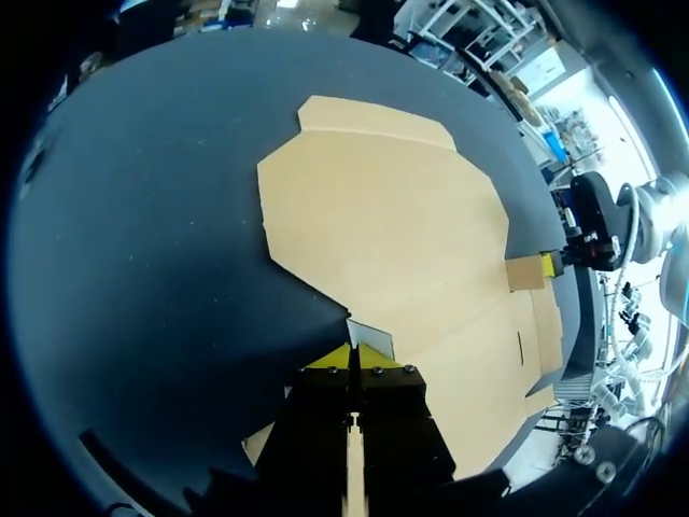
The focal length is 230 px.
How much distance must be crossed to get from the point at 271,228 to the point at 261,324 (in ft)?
0.179

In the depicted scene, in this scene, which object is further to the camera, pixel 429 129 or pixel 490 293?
pixel 429 129

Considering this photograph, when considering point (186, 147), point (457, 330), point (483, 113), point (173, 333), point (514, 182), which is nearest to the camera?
point (173, 333)

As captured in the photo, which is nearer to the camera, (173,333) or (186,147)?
(173,333)

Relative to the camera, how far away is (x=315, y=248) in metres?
0.133

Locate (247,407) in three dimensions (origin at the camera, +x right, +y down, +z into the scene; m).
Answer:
(-0.059, 0.077, 0.096)

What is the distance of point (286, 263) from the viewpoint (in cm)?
12.3

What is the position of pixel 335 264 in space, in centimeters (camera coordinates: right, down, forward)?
(-1.1, -0.1, 13.6)

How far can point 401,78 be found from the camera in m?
0.247

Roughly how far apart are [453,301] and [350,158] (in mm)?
140

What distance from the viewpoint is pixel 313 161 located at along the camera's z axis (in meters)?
0.147

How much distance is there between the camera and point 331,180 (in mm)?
149

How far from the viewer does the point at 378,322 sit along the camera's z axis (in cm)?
13.8

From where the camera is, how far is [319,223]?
13.8 centimetres

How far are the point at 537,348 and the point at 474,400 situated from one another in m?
0.158

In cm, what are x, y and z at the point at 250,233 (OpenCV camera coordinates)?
(-6.0, -1.9, 12.0)

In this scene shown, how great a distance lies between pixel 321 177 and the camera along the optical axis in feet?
0.481

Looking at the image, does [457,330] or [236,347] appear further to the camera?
[457,330]

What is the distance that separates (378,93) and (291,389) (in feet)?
0.942

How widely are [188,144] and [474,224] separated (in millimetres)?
263

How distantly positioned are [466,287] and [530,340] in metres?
0.155

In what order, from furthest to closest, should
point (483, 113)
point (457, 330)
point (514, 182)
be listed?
point (483, 113) → point (514, 182) → point (457, 330)

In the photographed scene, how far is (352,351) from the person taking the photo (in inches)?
4.32
